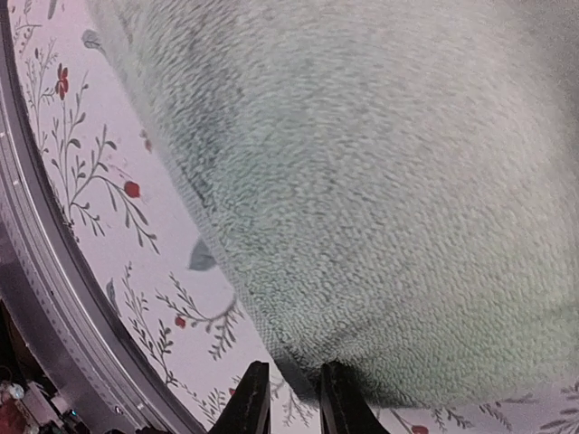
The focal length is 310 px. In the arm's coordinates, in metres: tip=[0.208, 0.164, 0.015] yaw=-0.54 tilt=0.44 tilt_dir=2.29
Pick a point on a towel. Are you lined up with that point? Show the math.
Towel: at (368, 155)
Going straight down, the gripper lands at: (300, 363)
Error right in the picture ≈ 0.018 m
Error up in the picture ≈ 0.070 m
Picture right, in the arm's axes = (cos(yaw), sin(yaw)) = (cos(-0.54), sin(-0.54)) = (0.858, -0.514)
Picture up, in the arm's axes = (-sin(yaw), cos(yaw)) = (0.514, 0.858)
Move = error right × picture right + error up × picture up = 0.018 × (0.858, -0.514) + 0.070 × (0.514, 0.858) = (0.051, 0.051) m
Goal = tip + move = (0.208, 0.164) + (0.051, 0.051) = (0.259, 0.215) m
Length of the move = √(0.051² + 0.051²) = 0.072 m
Lined up (within 0.02 m)? 0.072 ≥ 0.02, so no
